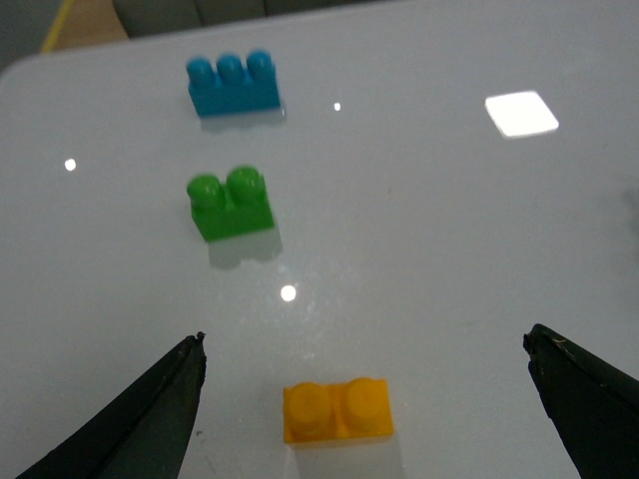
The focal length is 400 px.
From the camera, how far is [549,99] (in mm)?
436

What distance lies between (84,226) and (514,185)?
407 millimetres

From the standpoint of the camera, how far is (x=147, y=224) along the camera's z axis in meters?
0.37

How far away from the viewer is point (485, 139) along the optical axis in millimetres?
407

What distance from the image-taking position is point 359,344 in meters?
0.29

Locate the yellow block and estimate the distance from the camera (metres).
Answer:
(338,409), 0.221 metres

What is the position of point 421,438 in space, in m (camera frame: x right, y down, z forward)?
(0.066, 0.124, 0.254)

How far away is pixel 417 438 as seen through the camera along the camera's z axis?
0.832ft

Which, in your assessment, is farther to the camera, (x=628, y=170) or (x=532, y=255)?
(x=628, y=170)

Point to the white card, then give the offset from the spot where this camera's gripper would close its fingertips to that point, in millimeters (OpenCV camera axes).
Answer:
(520, 114), offset (207, -162, 322)

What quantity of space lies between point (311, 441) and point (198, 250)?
19.6 cm

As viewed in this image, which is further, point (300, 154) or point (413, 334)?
point (300, 154)

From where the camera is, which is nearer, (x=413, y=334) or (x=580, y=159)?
(x=413, y=334)

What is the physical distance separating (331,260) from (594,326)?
20.2cm

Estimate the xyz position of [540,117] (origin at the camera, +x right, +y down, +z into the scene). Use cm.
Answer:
(23.5, -13.6, 41.9)

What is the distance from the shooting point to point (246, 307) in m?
0.32

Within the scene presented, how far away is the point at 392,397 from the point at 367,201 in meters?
0.18

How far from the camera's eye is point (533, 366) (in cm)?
9.9

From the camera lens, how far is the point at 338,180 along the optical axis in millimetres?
386
